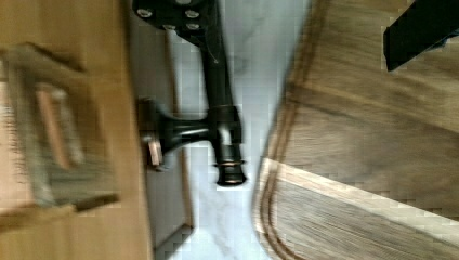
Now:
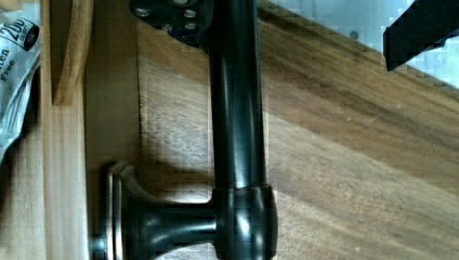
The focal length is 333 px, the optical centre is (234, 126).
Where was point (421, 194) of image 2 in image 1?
out of view
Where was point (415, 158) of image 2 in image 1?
out of view
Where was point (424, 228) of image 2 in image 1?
out of view
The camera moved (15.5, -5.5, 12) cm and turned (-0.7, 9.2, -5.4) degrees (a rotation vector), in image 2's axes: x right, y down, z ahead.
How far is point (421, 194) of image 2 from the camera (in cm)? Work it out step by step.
Match in image 1: out of view, so can't triangulate
Depth ≈ 21.4 cm
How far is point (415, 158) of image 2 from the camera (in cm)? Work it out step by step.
Match in image 1: out of view, so can't triangulate
Depth ≈ 21.5 cm
